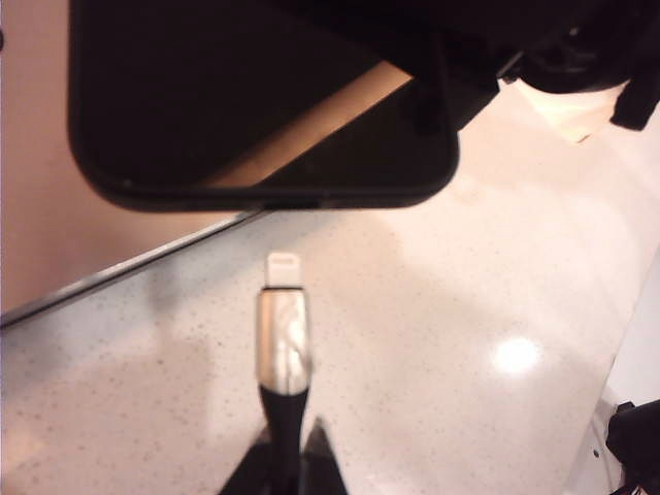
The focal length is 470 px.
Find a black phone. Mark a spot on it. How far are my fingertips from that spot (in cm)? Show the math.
Where the fingertips would meet: at (292, 436), depth ≈ 9.5 cm
Black phone: at (209, 103), depth ≈ 9.2 cm
Forward = object depth - fingertip depth = 9.2 - 9.5 = -0.3 cm
Right of the fingertips ≈ -1.6 cm
Down from the fingertips ≈ -6.6 cm
Straight-line distance = sqrt(forward^2 + right^2 + down^2) = sqrt((-0.3)^2 + (-1.6)^2 + (-6.6)^2) = 6.8 cm
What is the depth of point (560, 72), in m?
0.137
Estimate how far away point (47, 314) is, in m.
0.157
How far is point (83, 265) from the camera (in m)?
0.155
